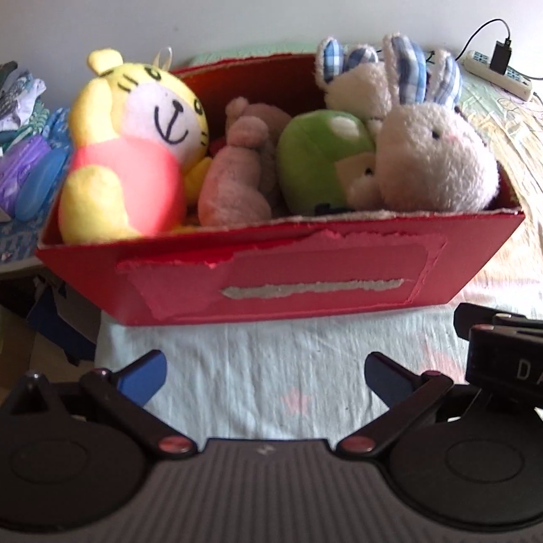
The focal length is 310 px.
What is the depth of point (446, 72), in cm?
14.1
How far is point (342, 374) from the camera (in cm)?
22.7
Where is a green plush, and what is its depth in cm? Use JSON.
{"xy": [321, 154], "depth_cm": 18.2}
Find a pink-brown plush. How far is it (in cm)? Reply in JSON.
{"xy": [238, 176], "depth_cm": 18.4}
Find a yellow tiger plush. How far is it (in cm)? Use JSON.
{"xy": [133, 146], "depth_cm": 17.2}
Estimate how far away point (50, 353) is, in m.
1.020
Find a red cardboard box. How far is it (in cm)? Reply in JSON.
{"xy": [280, 276], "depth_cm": 17.9}
